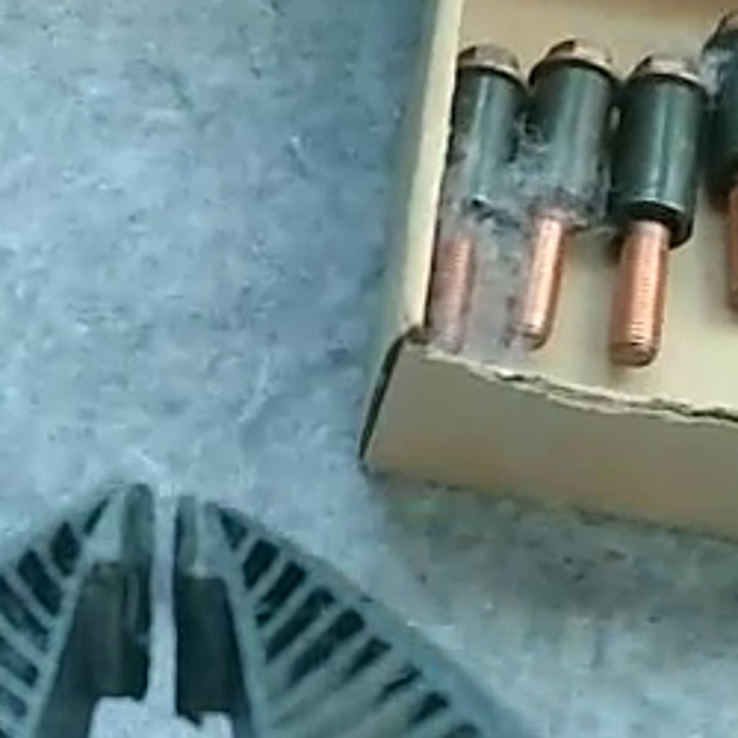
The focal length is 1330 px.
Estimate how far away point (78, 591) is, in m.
0.11
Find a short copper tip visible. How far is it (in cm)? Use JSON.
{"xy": [647, 240], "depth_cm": 27.4}
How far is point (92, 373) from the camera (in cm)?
26.2
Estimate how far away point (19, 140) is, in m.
0.29
